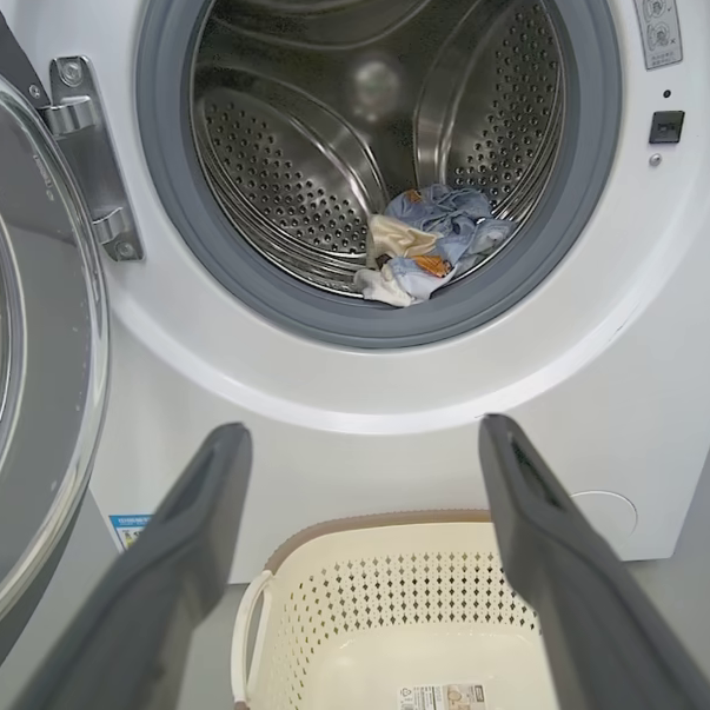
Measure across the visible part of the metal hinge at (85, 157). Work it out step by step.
True span ~ 13.4 cm
Edges: (57, 59), (114, 259)
Apparent span = sqrt((114 - 57)**2 + (259 - 59)**2) = 208 px
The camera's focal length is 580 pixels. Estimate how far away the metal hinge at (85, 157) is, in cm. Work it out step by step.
Depth = focal length * true span / apparent span = 580 * 13.4 / 208 = 37.4 cm
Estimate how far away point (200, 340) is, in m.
0.464
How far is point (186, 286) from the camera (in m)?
0.439
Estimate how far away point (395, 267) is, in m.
0.531
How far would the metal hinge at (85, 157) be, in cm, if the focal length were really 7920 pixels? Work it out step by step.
Depth = focal length * true span / apparent span = 7920 * 13.4 / 208 = 510.2 cm
